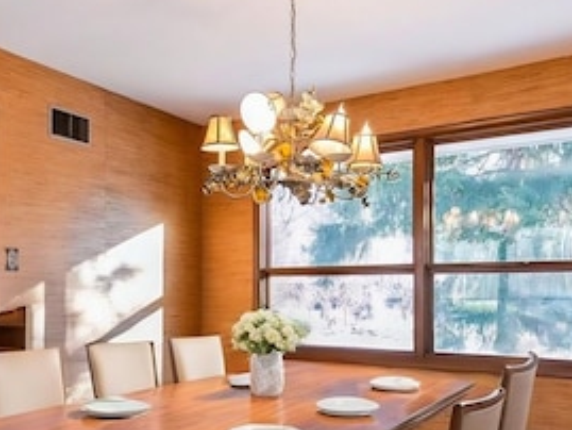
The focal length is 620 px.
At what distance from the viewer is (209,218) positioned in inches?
225

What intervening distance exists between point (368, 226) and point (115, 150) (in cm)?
207

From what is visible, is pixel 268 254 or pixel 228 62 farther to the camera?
pixel 268 254

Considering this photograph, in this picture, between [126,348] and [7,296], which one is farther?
[7,296]

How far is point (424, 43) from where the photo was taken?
4.17m

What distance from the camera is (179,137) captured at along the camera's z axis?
217 inches

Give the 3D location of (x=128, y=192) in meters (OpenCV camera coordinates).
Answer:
(-1.26, -0.17, 4.85)

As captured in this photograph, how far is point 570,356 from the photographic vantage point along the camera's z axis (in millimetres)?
4362

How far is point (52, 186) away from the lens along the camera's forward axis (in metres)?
4.16

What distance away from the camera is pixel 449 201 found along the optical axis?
487 centimetres

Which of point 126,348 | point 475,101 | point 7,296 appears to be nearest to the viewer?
point 126,348

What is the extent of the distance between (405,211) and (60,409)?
131 inches

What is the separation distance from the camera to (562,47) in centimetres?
437

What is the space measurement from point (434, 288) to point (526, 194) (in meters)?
0.87

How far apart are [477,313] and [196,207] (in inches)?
98.4

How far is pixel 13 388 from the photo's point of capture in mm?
2475

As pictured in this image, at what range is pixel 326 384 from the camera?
123 inches

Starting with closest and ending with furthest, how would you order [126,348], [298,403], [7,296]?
[298,403] → [126,348] → [7,296]

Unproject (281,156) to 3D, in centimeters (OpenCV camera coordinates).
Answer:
(-4, -25, 282)

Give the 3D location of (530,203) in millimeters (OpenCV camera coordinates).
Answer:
(1619, -48, 4635)

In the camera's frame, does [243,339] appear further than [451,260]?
No

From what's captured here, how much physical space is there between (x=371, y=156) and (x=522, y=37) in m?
1.64

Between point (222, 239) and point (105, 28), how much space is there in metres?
2.39
